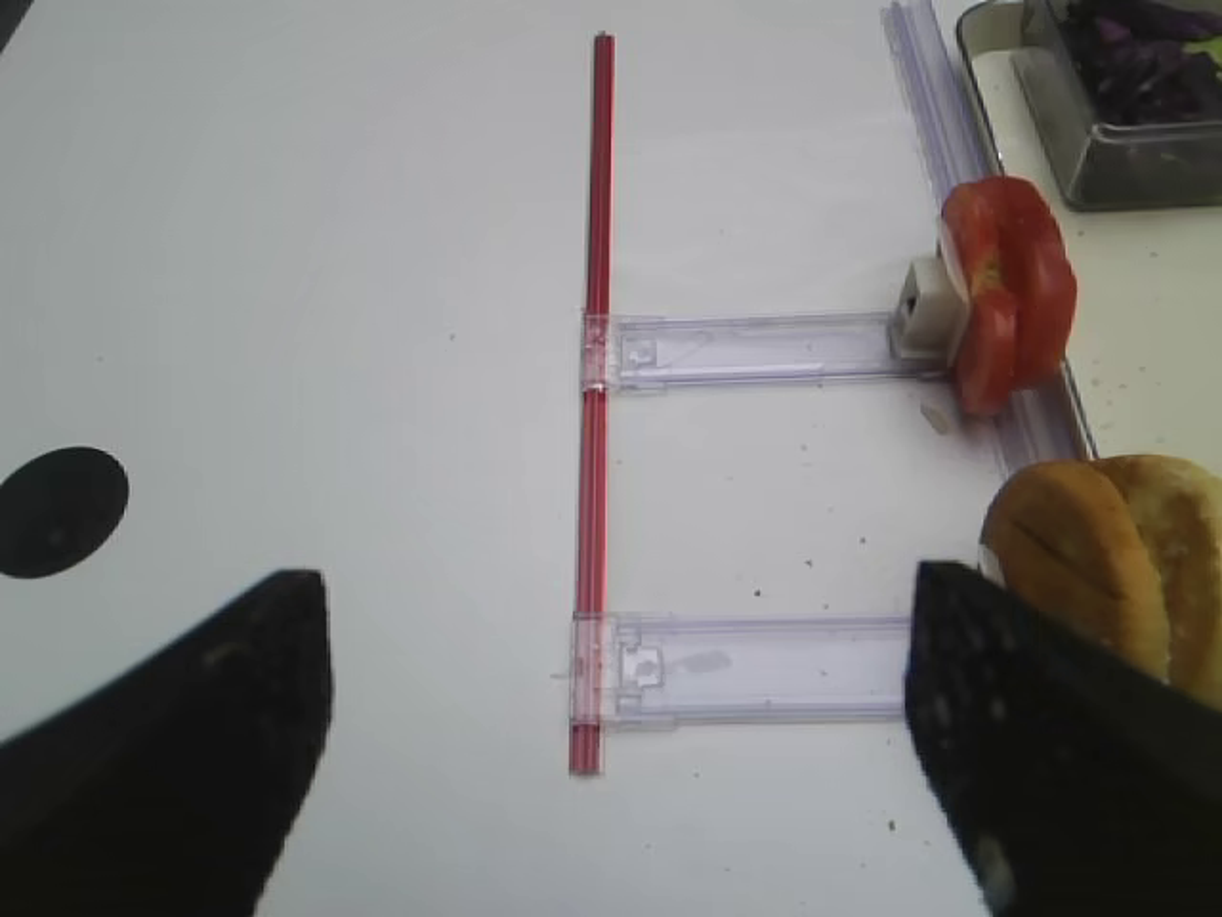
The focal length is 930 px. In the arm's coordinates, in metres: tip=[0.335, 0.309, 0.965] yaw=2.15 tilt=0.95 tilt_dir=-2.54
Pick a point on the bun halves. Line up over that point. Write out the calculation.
Bun halves: at (1119, 564)
Going straight down, the gripper lands at: (637, 869)
Offset right in the image ≈ 0.127 m
Offset up in the image ≈ 0.058 m
Image right, in the arm's axes = (cos(yaw), sin(yaw)) = (cos(2.15), sin(2.15)) = (-0.547, 0.837)
Image up, in the arm's axes = (-sin(yaw), cos(yaw)) = (-0.837, -0.547)
Move = offset right × image right + offset up × image up = 0.127 × (-0.547, 0.837) + 0.058 × (-0.837, -0.547) = (-0.118, 0.075) m
Goal = tip + move = (0.335, 0.309) + (-0.118, 0.075) = (0.217, 0.384) m
Distance to move = √((-0.118)² + 0.075²) = 0.140 m
Lined up to begin with (within 0.02 m)? 0.140 ≥ 0.02, so no
